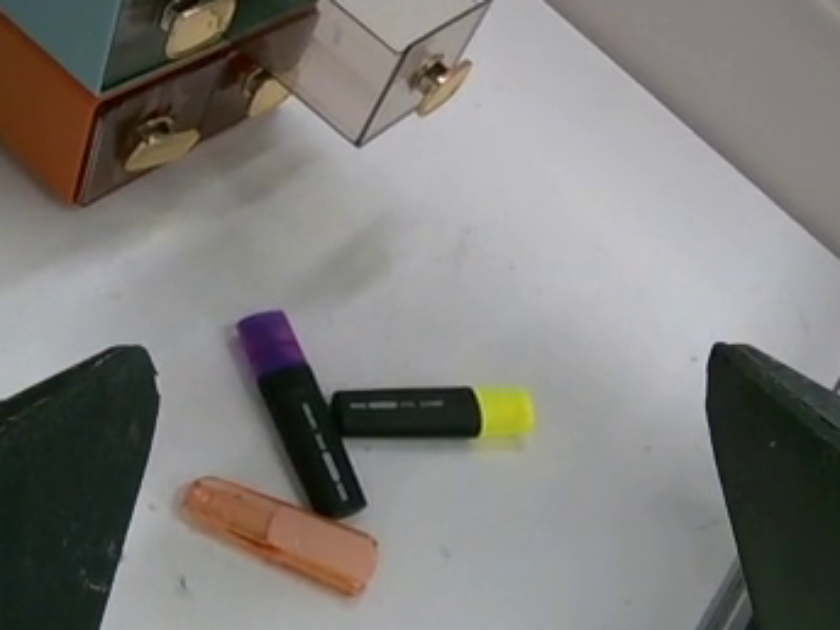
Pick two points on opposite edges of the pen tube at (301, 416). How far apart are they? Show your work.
True size ≈ 10.4 cm
Edges: (258, 315), (343, 515)
Apparent size = sqrt((343 - 258)^2 + (515 - 315)^2) = 217 px
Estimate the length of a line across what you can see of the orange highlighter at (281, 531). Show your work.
True size ≈ 8.5 cm
Edges: (187, 490), (373, 572)
Apparent size = sqrt((373 - 187)^2 + (572 - 490)^2) = 203 px
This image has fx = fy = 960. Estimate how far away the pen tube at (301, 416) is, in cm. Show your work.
Depth = focal length * true size / apparent size = 960 * 10.4 / 217 = 46.0 cm
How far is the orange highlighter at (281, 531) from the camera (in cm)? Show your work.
Depth = focal length * true size / apparent size = 960 * 8.5 / 203 = 40.2 cm
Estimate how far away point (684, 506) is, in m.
0.52
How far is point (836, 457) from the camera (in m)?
0.10
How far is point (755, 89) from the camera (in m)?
0.75
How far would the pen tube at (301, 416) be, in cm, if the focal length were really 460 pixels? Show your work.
Depth = focal length * true size / apparent size = 460 * 10.4 / 217 = 22.0 cm
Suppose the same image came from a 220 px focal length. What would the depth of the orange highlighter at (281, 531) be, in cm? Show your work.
Depth = focal length * true size / apparent size = 220 * 8.5 / 203 = 9.2 cm
